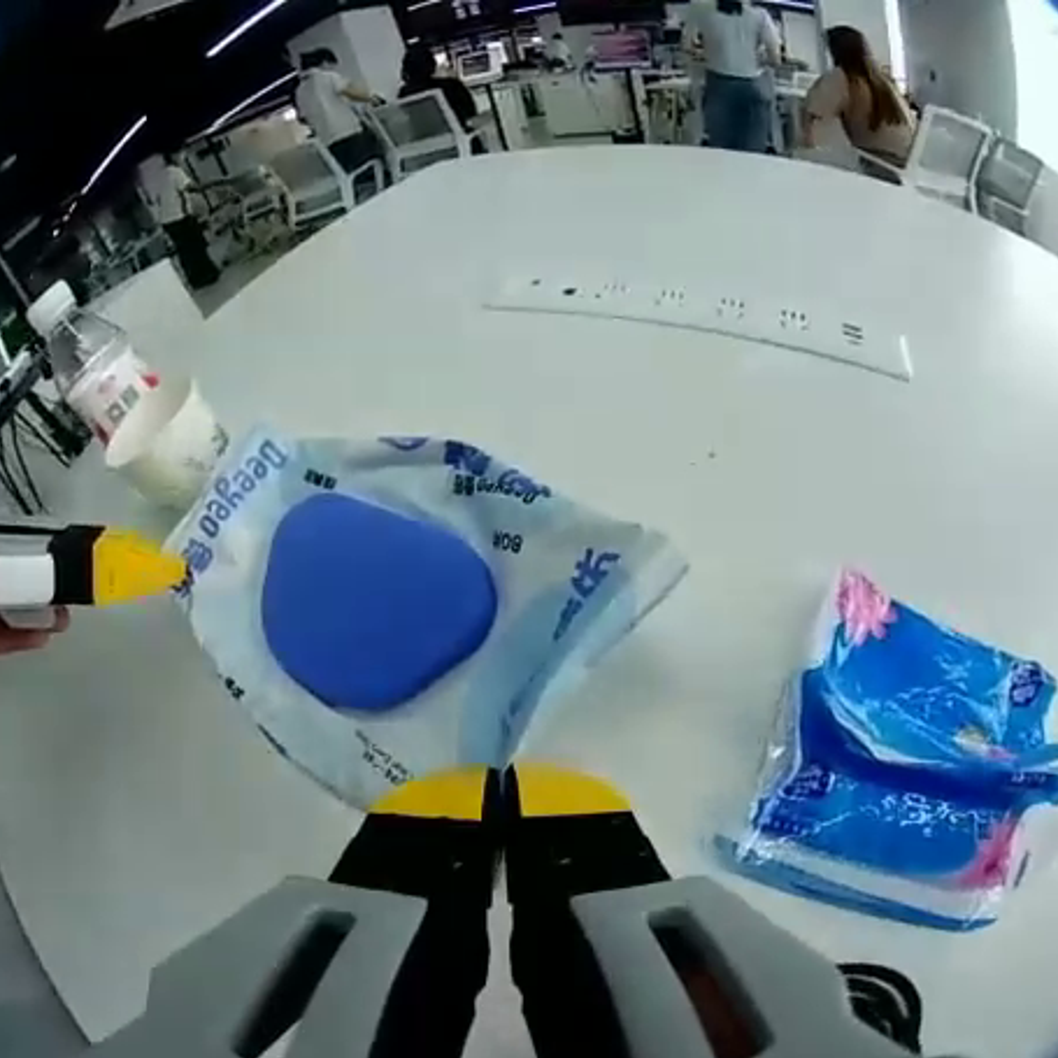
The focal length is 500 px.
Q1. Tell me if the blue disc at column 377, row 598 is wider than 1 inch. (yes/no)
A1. Yes

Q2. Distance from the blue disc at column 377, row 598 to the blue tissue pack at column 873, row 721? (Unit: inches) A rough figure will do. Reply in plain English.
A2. Best guess: 6 inches.

